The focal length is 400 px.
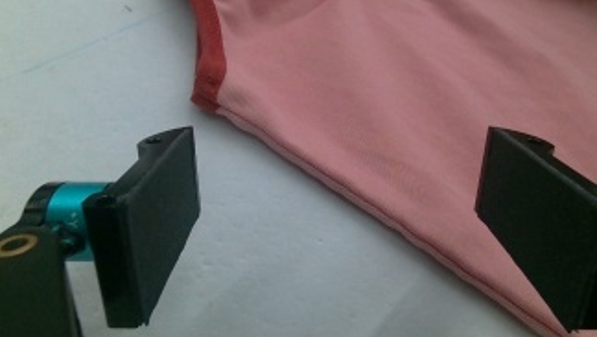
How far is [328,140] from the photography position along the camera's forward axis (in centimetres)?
14.9

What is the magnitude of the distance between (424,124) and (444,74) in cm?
3.7

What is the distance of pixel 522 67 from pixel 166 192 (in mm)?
186

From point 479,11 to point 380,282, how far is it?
17.4cm

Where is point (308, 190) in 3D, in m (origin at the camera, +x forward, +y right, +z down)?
(0.135, 0.003, 0.007)

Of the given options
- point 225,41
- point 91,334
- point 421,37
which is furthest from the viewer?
point 421,37

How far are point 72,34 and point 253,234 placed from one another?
0.394 ft

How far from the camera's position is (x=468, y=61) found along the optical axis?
0.625 feet

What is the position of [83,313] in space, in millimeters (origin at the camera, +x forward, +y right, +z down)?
(104, -55, 37)

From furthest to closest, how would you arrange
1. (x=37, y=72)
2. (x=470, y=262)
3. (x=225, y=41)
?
(x=225, y=41)
(x=37, y=72)
(x=470, y=262)

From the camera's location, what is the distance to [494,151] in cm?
9.4

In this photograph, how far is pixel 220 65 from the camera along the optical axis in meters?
0.144

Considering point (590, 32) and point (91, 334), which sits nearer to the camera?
point (91, 334)

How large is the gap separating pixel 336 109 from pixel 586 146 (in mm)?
107

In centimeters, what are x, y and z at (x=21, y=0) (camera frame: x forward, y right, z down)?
(17.5, -12.4, -7.5)

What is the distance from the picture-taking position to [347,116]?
157mm

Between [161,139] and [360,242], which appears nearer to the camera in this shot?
[161,139]

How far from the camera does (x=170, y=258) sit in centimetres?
8.2

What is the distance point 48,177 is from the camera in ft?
0.411

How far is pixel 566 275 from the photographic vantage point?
0.072 meters

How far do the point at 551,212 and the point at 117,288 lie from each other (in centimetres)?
8.0

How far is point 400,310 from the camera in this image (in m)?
0.115

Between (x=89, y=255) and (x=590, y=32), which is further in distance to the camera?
(x=590, y=32)
